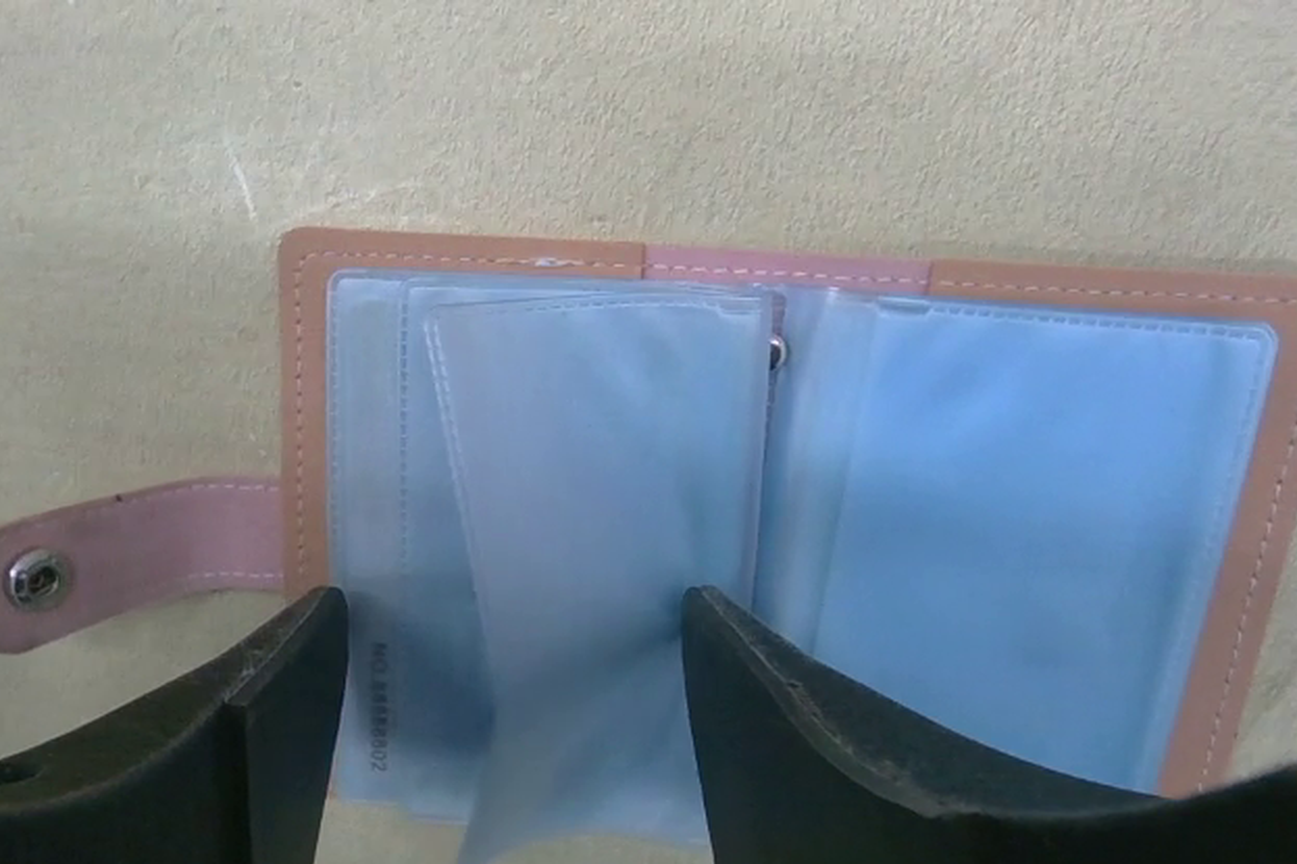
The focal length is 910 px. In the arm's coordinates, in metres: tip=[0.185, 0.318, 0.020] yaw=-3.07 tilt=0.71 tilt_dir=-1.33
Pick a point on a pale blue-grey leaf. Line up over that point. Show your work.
Pale blue-grey leaf: pixel (583, 521)
Going straight down, the gripper lands at: (519, 599)
Error right in the image ≈ 0.010 m
Error up in the image ≈ 0.013 m
Image right, in the arm's axes = (cos(yaw), sin(yaw)) = (cos(-3.07), sin(-3.07)) = (-0.997, -0.072)
Image up, in the arm's axes = (-sin(yaw), cos(yaw)) = (0.072, -0.997)
Move = error right × image right + error up × image up = 0.010 × (-0.997, -0.072) + 0.013 × (0.072, -0.997) = (-0.009, -0.014) m
Target = tip + move = (0.185, 0.318) + (-0.009, -0.014) = (0.176, 0.304) m
Length of the move = √((-0.009)² + (-0.014)²) = 0.017 m
Already lined up (within 0.02 m)? 0.017 < 0.02, so yes
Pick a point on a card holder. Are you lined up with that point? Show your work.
Card holder: pixel (1291, 438)
Going straight down, the gripper lands at: (519, 599)
Error right in the image ≈ 0.118 m
Error up in the image ≈ 0.029 m
Image right, in the arm's axes = (cos(yaw), sin(yaw)) = (cos(-3.07), sin(-3.07)) = (-0.997, -0.072)
Image up, in the arm's axes = (-sin(yaw), cos(yaw)) = (0.072, -0.997)
Move = error right × image right + error up × image up = 0.118 × (-0.997, -0.072) + 0.029 × (0.072, -0.997) = (-0.116, -0.037) m
Target = tip + move = (0.185, 0.318) + (-0.116, -0.037) = (0.069, 0.281) m
Length of the move = √((-0.116)² + (-0.037)²) = 0.122 m
Lined up (within 0.02 m)? 0.122 ≥ 0.02, so no
